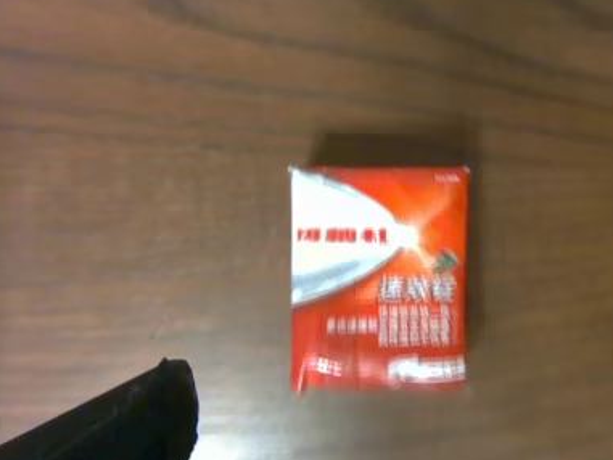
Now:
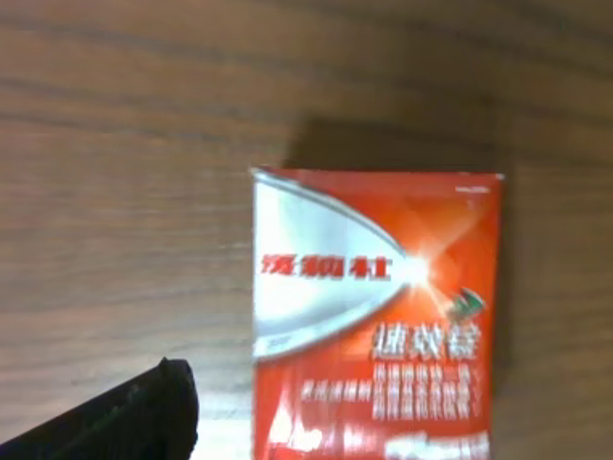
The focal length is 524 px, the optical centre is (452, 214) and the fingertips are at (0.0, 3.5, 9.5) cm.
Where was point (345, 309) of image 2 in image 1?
[357, 265]
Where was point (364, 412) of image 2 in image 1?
[372, 341]
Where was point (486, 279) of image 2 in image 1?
[459, 242]
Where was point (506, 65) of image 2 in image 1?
[473, 91]
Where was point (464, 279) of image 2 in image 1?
[443, 242]
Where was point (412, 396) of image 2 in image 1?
[407, 329]
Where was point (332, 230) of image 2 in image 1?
[347, 209]
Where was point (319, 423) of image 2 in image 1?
[340, 351]
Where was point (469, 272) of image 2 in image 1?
[446, 237]
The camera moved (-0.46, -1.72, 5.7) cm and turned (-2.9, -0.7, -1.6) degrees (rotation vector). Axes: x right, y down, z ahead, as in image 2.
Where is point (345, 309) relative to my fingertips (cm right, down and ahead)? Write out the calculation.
Same point in image 1: (357, 265)
Lens distortion: small
With the camera's turn undone = (357, 265) rotated by (2.9, 0.7, 1.6) degrees = (363, 236)
Disparity in y = 236 − 309 = -73 px
Pixels from centre = 236 − 214 = 22 px
Depth = (focal length × move down − pixels from centre × move ahead) / disparity = (524 × (-1.72) − 22 × 5.7) / (-73) = (-901.28 − 125.4) / (-73) = -1026.68 / (-73) = 14.1 cm
Right of the camera = (x − centre x) × depth / focal length = (345 − 452) × 14.1 / 524 = -2.9 cm
Down from the camera = (y − centre y) × depth / focal length = (309 − 214) × 14.1 / 524 = 2.6 cm
From the fingertips = (right, down, depth) − fingertips = (-2.9, 2.6, 14.1) − (0.0, 3.5, 9.5) = (-2.9, -0.9, 4.6) cm
Is that point where the fingertips would close? no
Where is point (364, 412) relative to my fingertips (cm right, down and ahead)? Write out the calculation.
Same point in image 1: (372, 341)
Lens distortion: small
With the camera's turn undone = (372, 341) rotated by (2.9, 0.7, 1.6) degrees = (376, 311)
Disparity in y = 311 − 412 = -101 px
Pixels from centre = 311 − 214 = 97 px
Depth = (focal length × move down − pixels from centre × move ahead) / disparity = (524 × (-1.72) − 97 × 5.7) / (-101) = (-901.28 − 552.9) / (-101) = -1454.18 / (-101) = 14.4 cm
Right of the camera = (x − centre x) × depth / focal length = (364 − 452) × 14.4 / 524 = -2.4 cm
Down from the camera = (y − centre y) × depth / focal length = (412 − 214) × 14.4 / 524 = 5.4 cm
From the fingertips = (right, down, depth) − fingertips = (-2.4, 5.4, 14.4) − (0.0, 3.5, 9.5) = (-2.4, 1.9, 4.9) cm
Is that point where the fingertips would close? no
